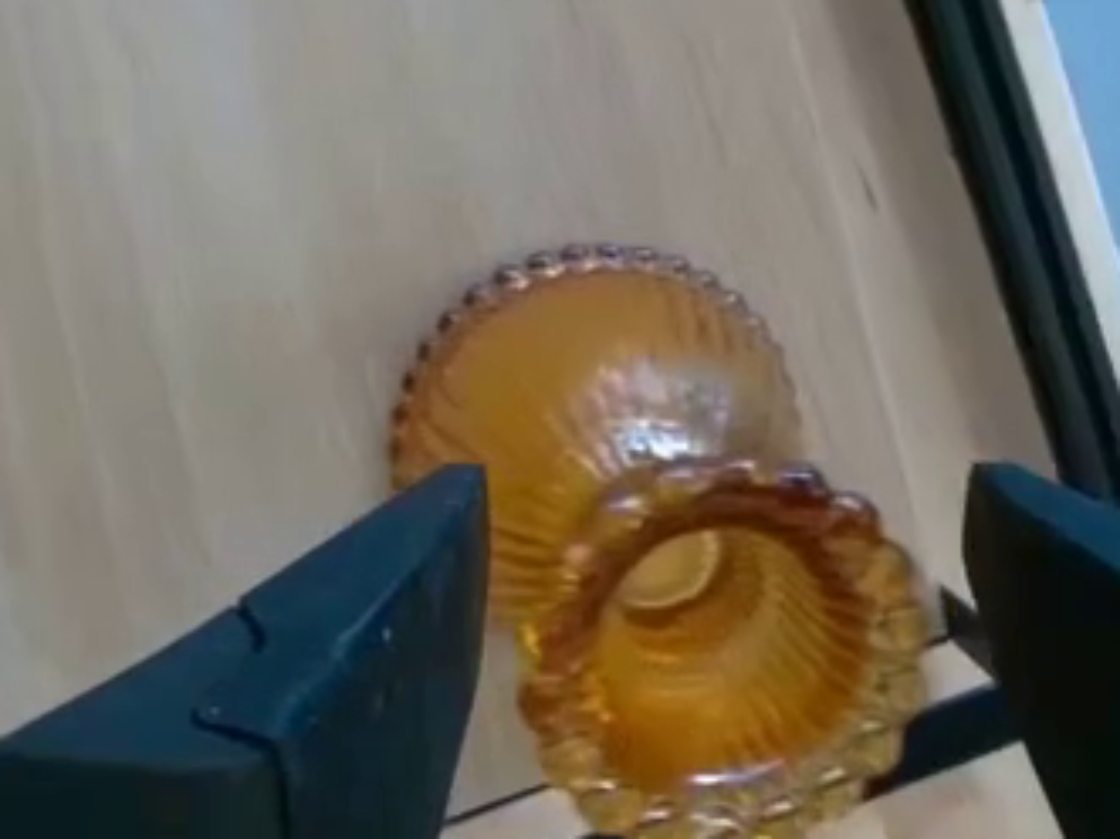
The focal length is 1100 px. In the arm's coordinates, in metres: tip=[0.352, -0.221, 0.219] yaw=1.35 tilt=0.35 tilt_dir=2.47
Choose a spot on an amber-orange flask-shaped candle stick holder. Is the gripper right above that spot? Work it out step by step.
Amber-orange flask-shaped candle stick holder: pixel (597, 353)
Going straight down, the gripper lands at: (668, 436)
Gap right in the picture ≈ -0.009 m
Gap up in the picture ≈ 0.011 m
Picture right, in the arm's axes = (cos(yaw), sin(yaw)) = (cos(1.35), sin(1.35)) = (0.219, 0.976)
Picture up, in the arm's axes = (-sin(yaw), cos(yaw)) = (-0.976, 0.219)
Move = gap right × picture right + gap up × picture up = -0.009 × (0.219, 0.976) + 0.011 × (-0.976, 0.219) = (-0.013, -0.006) m
Target = tip + move = (0.352, -0.221) + (-0.013, -0.006) = (0.339, -0.227) m
Distance to move = √((-0.013)² + (-0.006)²) = 0.014 m
Lined up (within 0.02 m)? 0.014 < 0.02, so yes
